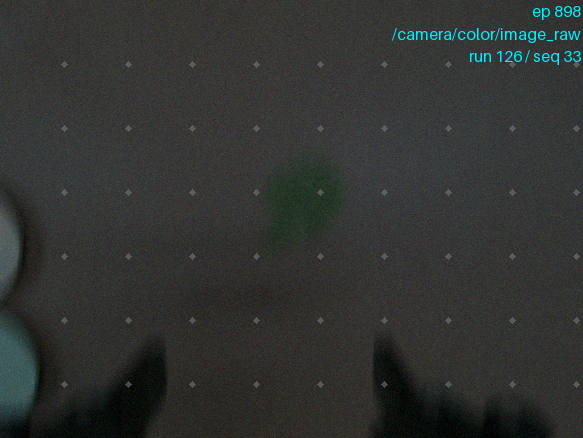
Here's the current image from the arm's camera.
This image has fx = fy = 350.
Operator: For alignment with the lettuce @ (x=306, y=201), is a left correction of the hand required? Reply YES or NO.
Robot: NO
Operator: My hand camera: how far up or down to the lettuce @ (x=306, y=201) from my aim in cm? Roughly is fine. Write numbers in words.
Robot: up by five centimetres
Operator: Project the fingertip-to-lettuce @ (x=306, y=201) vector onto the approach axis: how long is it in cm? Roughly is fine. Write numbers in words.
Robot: thirty-six centimetres
